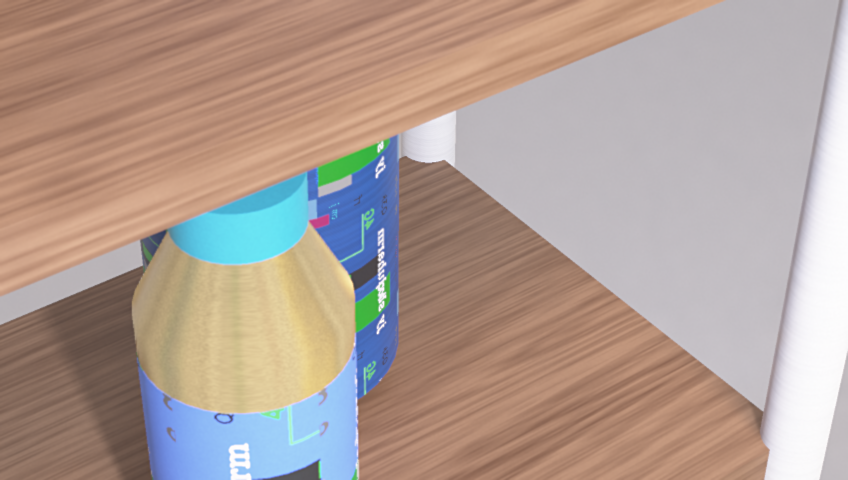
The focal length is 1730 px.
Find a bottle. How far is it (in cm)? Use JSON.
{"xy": [248, 346], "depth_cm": 36.1}
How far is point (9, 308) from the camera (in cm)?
207.6
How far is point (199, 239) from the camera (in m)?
0.353
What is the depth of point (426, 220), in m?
0.534
